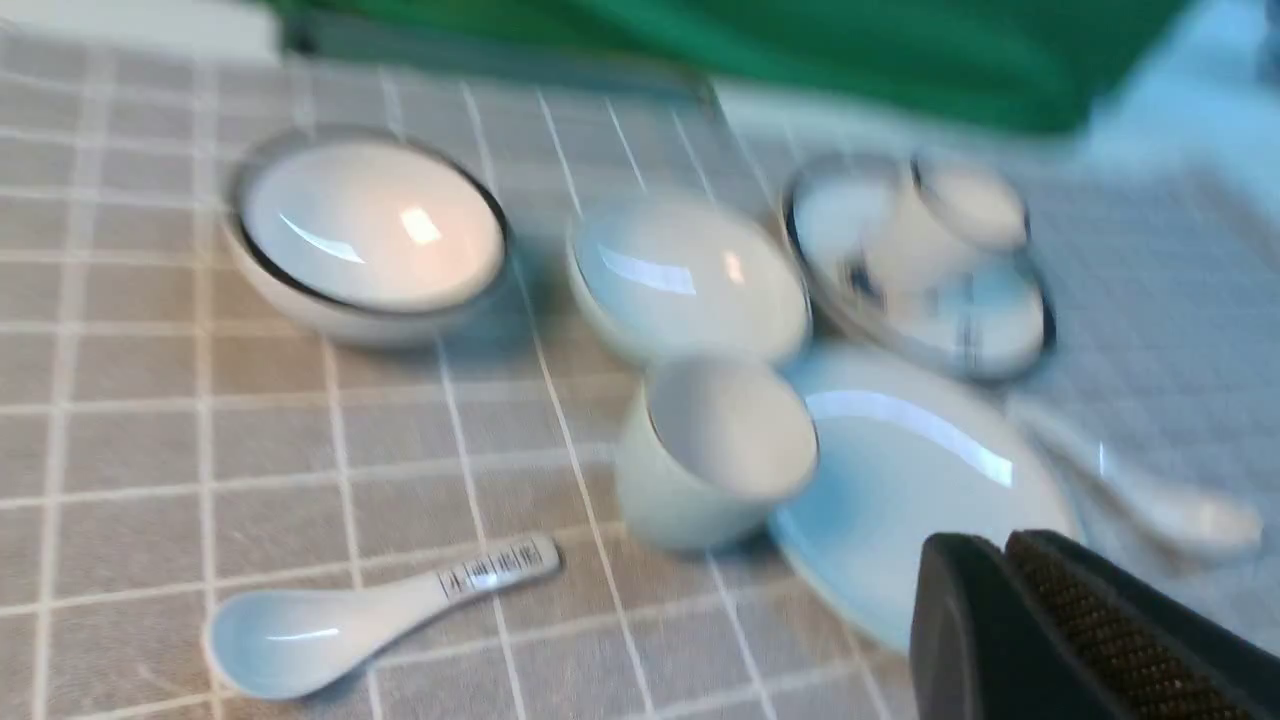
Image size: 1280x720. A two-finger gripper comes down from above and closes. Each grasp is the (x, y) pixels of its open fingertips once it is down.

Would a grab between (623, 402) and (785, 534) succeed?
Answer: Yes

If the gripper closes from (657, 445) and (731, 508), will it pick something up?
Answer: No

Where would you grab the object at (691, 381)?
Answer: [[609, 414], [785, 538]]

